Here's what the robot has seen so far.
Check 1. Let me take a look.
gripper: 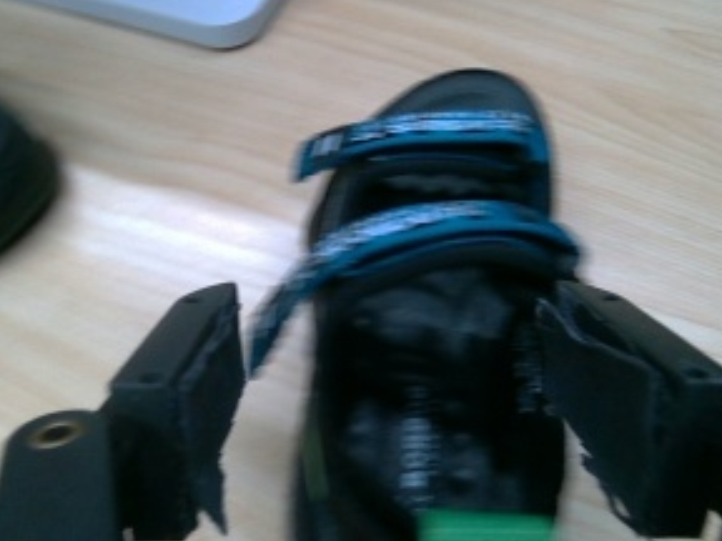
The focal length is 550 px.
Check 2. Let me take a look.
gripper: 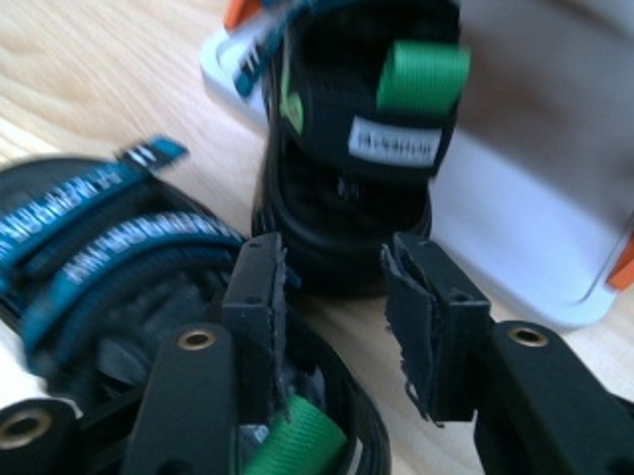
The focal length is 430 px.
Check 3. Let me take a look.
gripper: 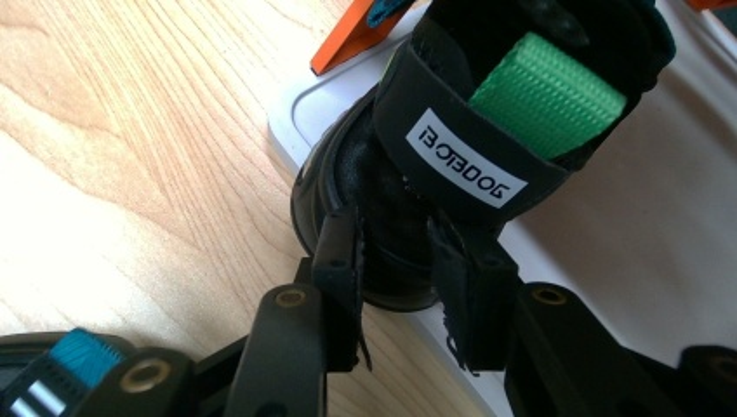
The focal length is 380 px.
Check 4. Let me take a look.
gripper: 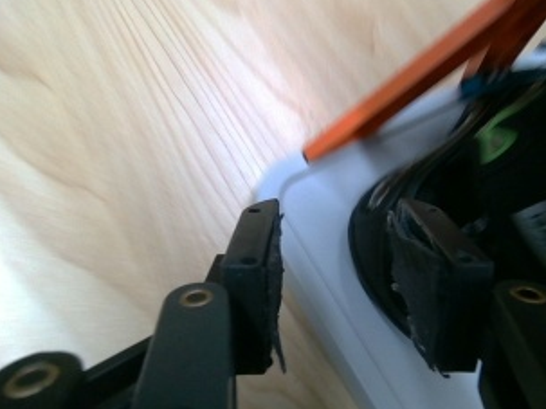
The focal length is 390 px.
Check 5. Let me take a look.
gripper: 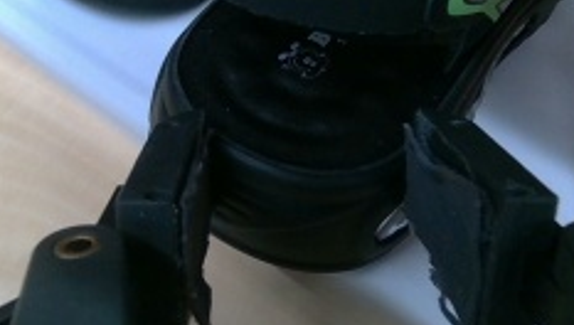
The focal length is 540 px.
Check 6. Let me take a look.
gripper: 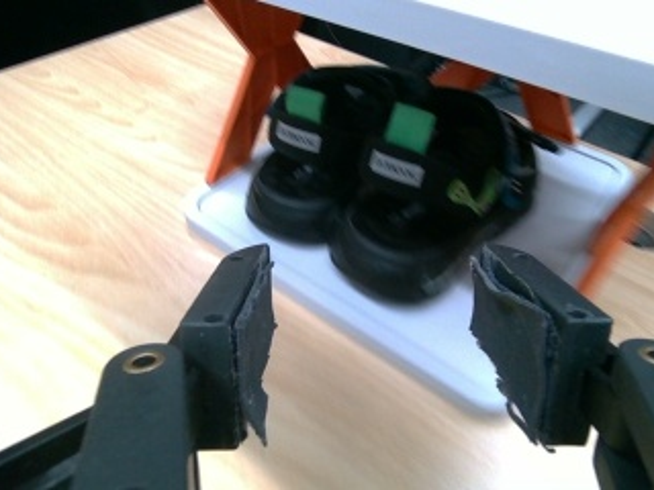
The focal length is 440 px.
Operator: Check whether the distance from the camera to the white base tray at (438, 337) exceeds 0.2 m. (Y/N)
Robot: Y
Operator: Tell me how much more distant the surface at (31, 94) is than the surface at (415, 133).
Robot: It's 0.188 m farther away.
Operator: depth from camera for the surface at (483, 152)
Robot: Roughly 0.246 m from the viewpoint.
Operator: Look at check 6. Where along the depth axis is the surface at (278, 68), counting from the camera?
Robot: Its depth is about 0.309 m.
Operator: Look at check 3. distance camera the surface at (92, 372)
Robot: The surface at (92, 372) sits about 0.097 m away.
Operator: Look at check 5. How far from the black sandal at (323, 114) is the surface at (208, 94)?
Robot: Best guess: 0.022 m.
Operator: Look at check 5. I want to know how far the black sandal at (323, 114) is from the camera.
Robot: Around 0.099 m.
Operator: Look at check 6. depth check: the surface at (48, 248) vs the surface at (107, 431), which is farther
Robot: The surface at (48, 248) lies farther out.
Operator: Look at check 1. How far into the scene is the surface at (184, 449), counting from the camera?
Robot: I'd say 0.068 m.
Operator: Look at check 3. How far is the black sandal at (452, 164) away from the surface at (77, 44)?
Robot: Somewhere around 0.163 m.
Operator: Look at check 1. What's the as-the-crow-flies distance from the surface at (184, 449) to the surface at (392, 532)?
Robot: About 0.070 m.
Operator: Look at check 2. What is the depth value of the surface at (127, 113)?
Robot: 0.228 m, roughly.
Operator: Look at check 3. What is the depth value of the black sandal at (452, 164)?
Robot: Somewhere near 0.080 m.
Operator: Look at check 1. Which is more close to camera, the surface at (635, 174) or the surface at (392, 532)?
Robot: The surface at (392, 532), I think.
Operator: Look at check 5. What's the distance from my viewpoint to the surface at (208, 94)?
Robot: The depth is 0.101 m.
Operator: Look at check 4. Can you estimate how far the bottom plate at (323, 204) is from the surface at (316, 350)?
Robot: The distance is about 0.058 m.
